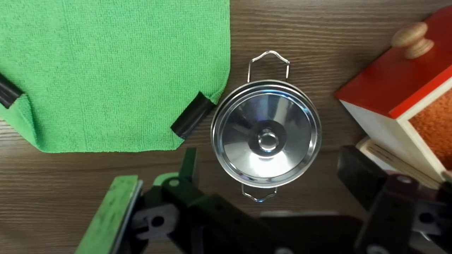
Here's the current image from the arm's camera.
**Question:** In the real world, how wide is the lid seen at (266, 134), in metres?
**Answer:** The width of the lid seen at (266, 134) is 0.100 metres.

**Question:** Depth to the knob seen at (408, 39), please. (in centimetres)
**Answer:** From where the picture was taken, the knob seen at (408, 39) is about 18.6 centimetres away.

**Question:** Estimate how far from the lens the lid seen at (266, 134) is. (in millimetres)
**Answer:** The lid seen at (266, 134) has a depth from the camera of 244 millimetres.

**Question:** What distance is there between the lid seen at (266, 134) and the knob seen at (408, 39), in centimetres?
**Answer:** The 3D distance between the lid seen at (266, 134) and the knob seen at (408, 39) comes to 13.0 centimetres.

